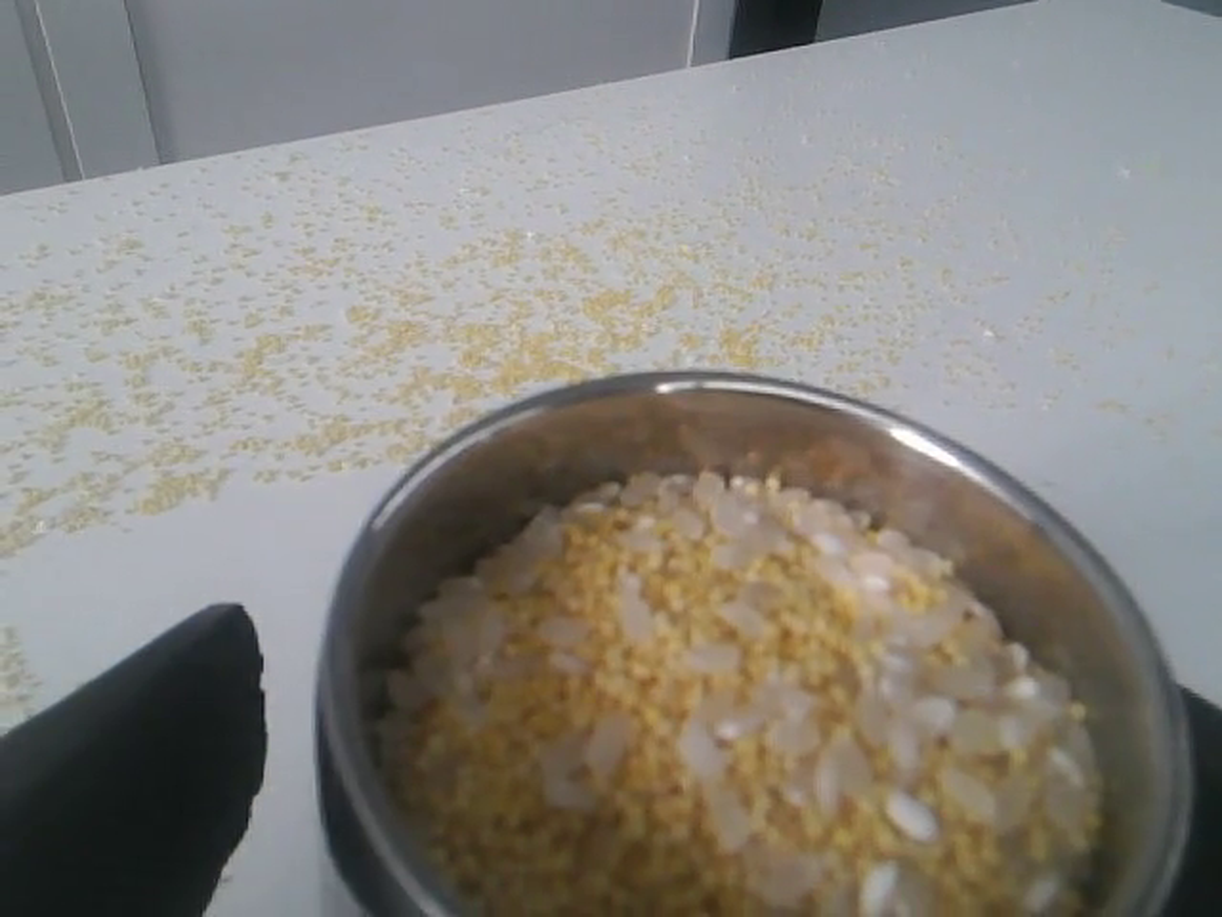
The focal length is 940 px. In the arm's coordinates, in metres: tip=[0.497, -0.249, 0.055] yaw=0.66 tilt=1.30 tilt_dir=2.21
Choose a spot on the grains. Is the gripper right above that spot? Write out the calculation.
Grains: at (726, 707)
Spot straight below the gripper: (621, 666)
Gap right in the picture ≈ 0.005 m
Gap up in the picture ≈ -0.029 m
Picture right, in the arm's axes = (cos(yaw), sin(yaw)) = (cos(0.66), sin(0.66)) = (0.790, 0.613)
Picture up, in the arm's axes = (-sin(yaw), cos(yaw)) = (-0.613, 0.790)
Move = gap right × picture right + gap up × picture up = 0.005 × (0.790, 0.613) + (-0.029) × (-0.613, 0.790) = (0.022, -0.020) m
New position = tip + move = (0.497, -0.249) + (0.022, -0.020) = (0.519, -0.269) m
Distance to move = √(0.022² + (-0.020)²) = 0.030 m
Lined up (within 0.02 m)? 0.030 ≥ 0.02, so no
